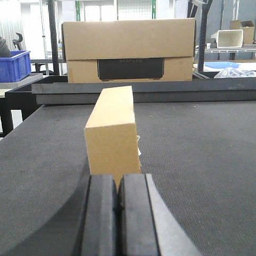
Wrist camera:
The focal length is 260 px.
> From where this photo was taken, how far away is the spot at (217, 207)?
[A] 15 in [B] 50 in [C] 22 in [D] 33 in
A
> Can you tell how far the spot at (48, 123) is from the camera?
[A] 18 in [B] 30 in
B
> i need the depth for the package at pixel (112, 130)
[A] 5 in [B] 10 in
B
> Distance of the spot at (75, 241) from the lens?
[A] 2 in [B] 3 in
B
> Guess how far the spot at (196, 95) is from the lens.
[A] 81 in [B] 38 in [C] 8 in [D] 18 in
B
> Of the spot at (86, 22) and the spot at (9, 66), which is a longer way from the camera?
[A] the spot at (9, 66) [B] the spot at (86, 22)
A
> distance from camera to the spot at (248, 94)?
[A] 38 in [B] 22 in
A
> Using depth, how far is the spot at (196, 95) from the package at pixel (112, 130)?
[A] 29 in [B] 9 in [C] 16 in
A
